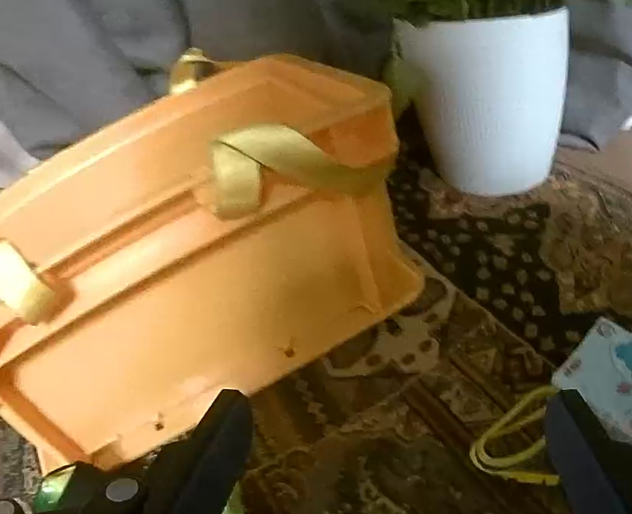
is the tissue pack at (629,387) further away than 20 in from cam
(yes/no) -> No
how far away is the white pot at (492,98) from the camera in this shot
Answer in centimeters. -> Around 31.2 cm.
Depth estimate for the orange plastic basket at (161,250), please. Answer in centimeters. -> 21.0 cm from the camera.
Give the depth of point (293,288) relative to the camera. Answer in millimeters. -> Looks like 265 mm.
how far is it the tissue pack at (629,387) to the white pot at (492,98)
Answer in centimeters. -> approx 22.5 cm
